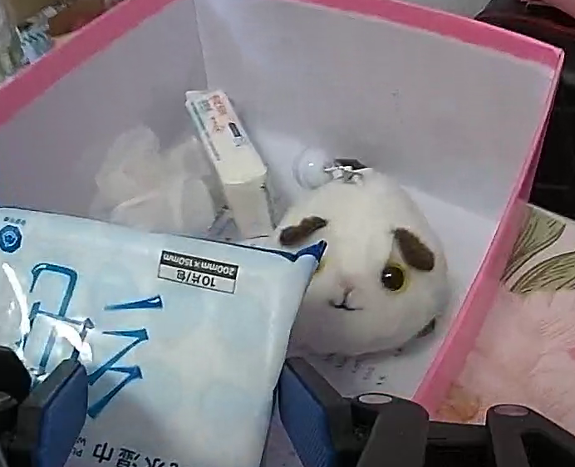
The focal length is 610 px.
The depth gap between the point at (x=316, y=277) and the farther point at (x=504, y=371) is 0.037 m.
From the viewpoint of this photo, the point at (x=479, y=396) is 0.255 m away.
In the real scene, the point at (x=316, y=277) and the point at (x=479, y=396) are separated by 0.096 m, point to point.
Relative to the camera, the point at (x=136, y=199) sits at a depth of 0.287 m.
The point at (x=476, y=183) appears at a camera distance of 0.304 m.
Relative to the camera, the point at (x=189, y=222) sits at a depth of 0.278 m.
